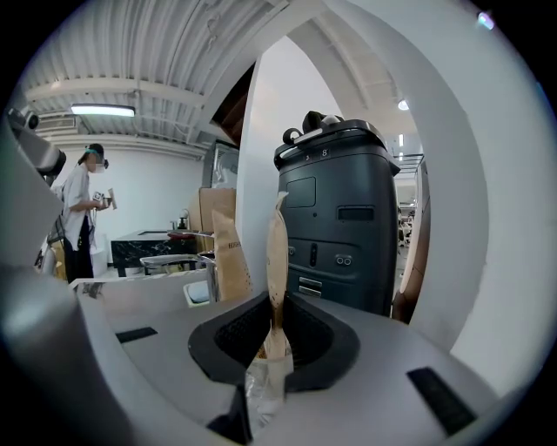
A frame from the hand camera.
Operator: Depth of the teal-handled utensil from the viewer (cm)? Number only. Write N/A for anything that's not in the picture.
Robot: N/A
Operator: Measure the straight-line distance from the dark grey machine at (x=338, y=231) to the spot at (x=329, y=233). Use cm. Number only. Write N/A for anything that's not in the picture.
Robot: 3.6
